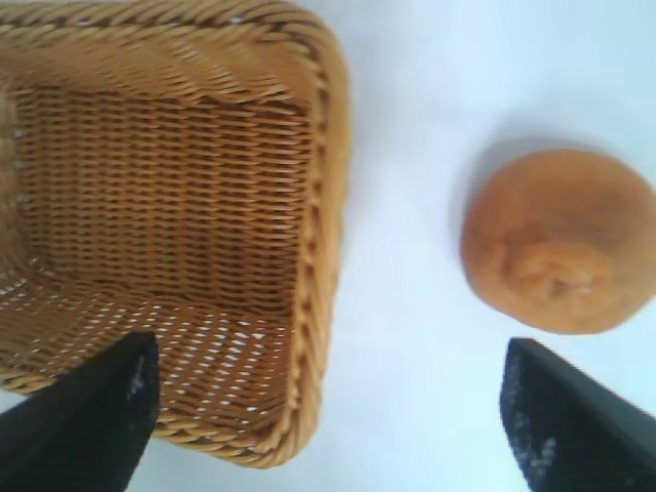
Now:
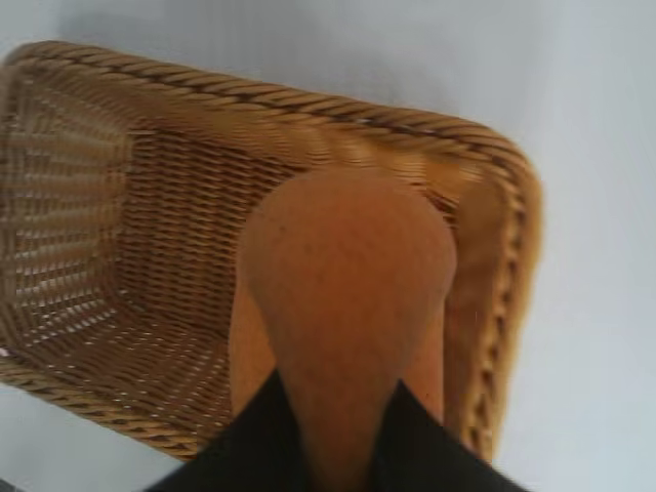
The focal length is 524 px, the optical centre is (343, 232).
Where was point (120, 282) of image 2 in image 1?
[29, 251]
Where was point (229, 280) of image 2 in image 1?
[123, 230]
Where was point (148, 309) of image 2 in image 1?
[56, 272]
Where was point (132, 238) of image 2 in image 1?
[31, 204]
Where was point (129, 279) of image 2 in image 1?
[36, 246]
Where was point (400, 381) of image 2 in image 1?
on the gripper
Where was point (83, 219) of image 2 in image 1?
out of view
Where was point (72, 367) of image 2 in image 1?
out of view
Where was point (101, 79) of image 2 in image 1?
out of view
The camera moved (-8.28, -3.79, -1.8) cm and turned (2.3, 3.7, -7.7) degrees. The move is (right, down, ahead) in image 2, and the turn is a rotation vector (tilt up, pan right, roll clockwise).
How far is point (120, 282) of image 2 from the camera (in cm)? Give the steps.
Match in image 1: (29, 251)
Lens distortion: small
With the camera's turn undone = (29, 251) rotated by (-2.3, -3.7, 7.7) degrees = (-20, 227)
Shift in x = -20 - 120 = -140 px
Pixels from centre = -20 - 343 = -363 px
Depth = (focal length × move right - pixels from centre × move ahead) / shift = (524 × (-8.28) - (-363) × (-1.8)) / (-140) = (-4338.72 - 653.4) / (-140) = -4992.12 / (-140) = 35.7 cm
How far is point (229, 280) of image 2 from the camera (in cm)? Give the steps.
Match in image 1: (123, 230)
Lens distortion: small
With the camera's turn undone = (123, 230) rotated by (-2.3, -3.7, 7.7) degrees = (83, 219)
Shift in x = 83 - 229 = -146 px
Pixels from centre = 83 - 343 = -260 px
Depth = (focal length × move right - pixels from centre × move ahead) / shift = (524 × (-8.28) - (-260) × (-1.8)) / (-146) = (-4338.72 - 468) / (-146) = -4806.72 / (-146) = 32.9 cm
